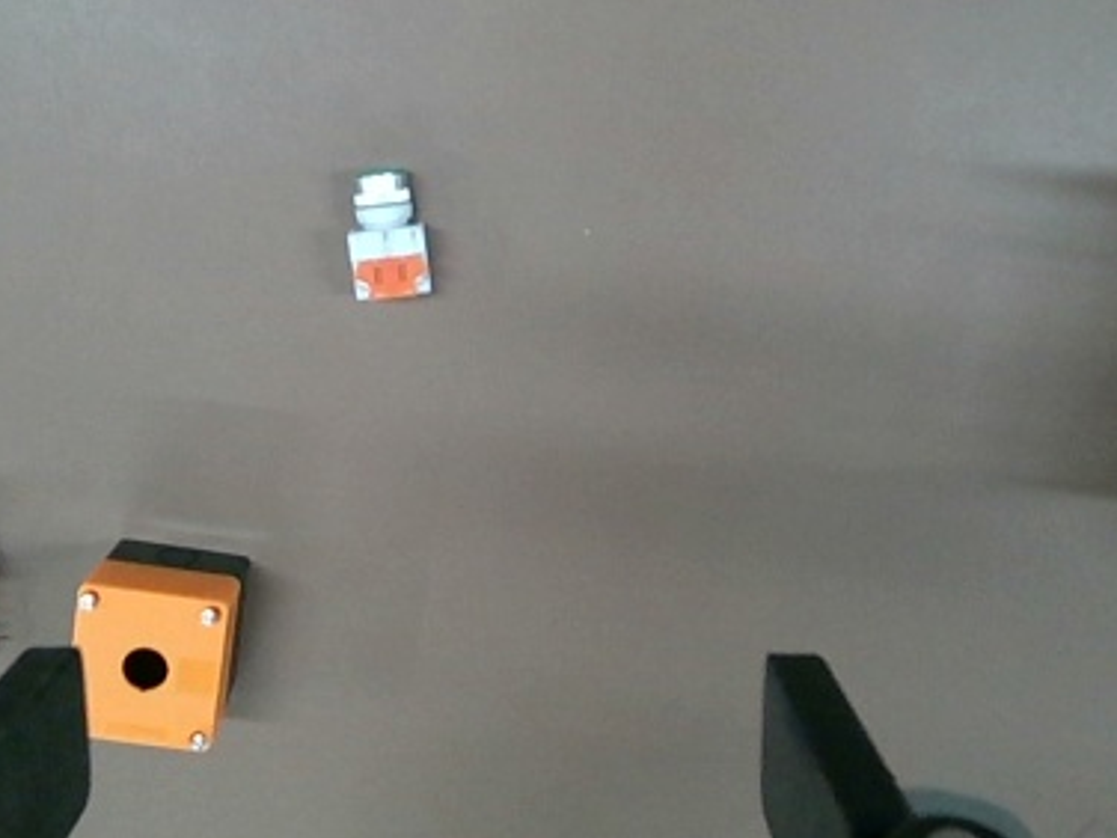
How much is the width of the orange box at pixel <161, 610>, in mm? Best guess: 75 millimeters.
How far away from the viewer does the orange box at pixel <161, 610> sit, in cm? Roughly 54.8 centimeters.
